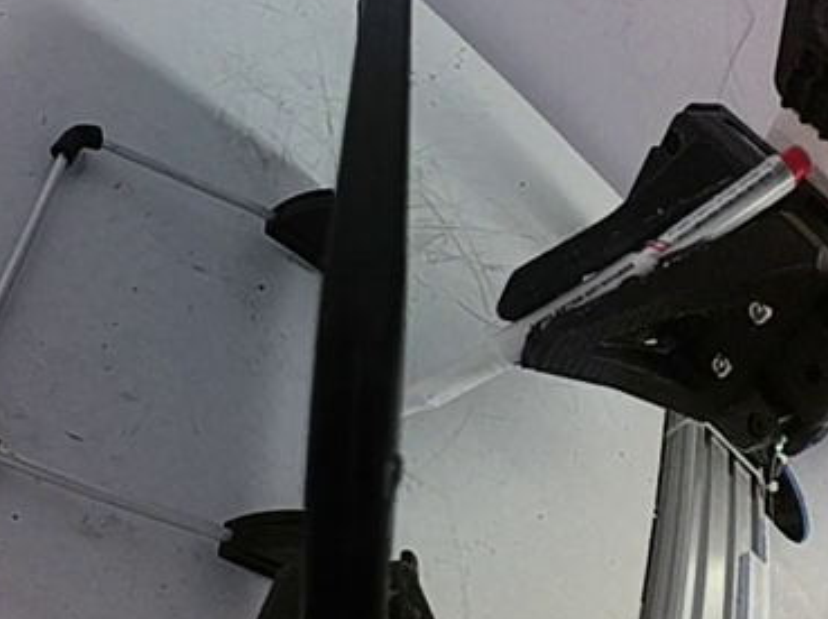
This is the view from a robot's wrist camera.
> how should the end effector move to reach the marker, relative to itself
Report lengths in metres. Just the number. Count left and up and forward as positive.
-0.104, +0.011, +0.103
